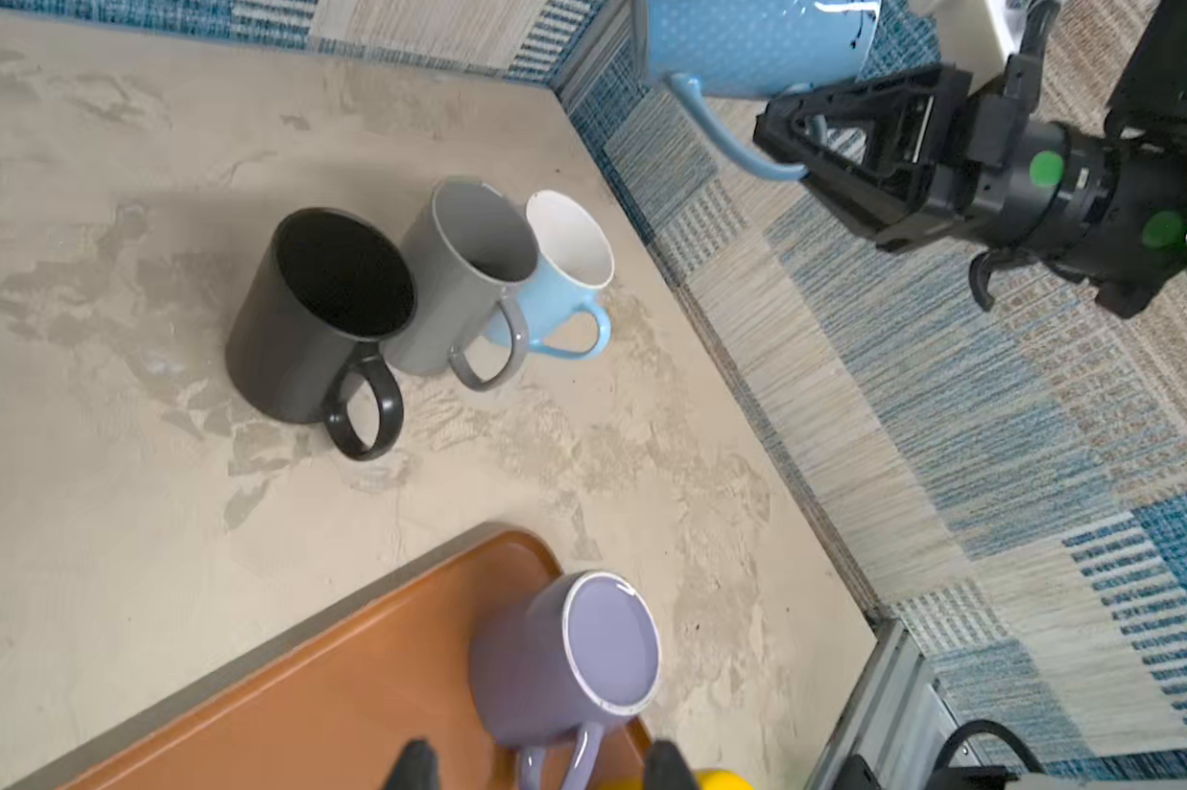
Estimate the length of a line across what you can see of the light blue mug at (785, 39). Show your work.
Physical span ~ 11.0 cm
Opposite edges: (635, 39), (873, 39)
Span in the image = 873 - 635 = 238 px
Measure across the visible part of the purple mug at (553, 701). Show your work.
Physical span ~ 10.9 cm
Opposite edges: (491, 734), (659, 647)
Span in the image = sqrt((659 - 491)**2 + (734 - 647)**2) = 189 px
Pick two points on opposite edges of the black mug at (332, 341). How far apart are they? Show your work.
Physical span ~ 11.6 cm
Opposite edges: (297, 422), (381, 233)
Span in the image = sqrt((381 - 297)**2 + (422 - 233)**2) = 207 px
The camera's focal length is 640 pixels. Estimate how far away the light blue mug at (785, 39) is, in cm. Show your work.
Depth = focal length * physical span / span in the image = 640 * 11.0 / 238 = 29.6 cm
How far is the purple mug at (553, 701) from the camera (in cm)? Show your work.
Depth = focal length * physical span / span in the image = 640 * 10.9 / 189 = 36.9 cm
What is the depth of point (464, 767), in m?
0.36
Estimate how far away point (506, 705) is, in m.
0.37
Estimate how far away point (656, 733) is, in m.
0.46
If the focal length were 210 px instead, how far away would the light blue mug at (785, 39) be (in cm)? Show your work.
Depth = focal length * physical span / span in the image = 210 * 11.0 / 238 = 9.7 cm
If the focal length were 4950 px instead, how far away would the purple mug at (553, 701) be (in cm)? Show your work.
Depth = focal length * physical span / span in the image = 4950 * 10.9 / 189 = 285.5 cm
